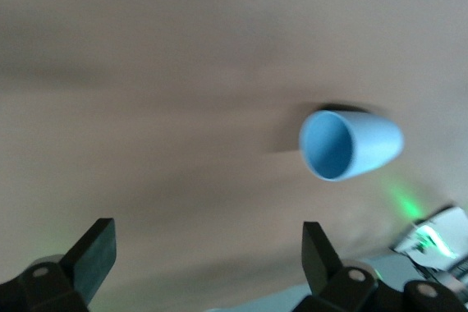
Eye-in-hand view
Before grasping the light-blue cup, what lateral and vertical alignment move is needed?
14.7 cm to the right and 1.3 cm up to line up with the light-blue cup.

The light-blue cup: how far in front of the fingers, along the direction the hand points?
Roughly 21.6 cm ahead of the tips.

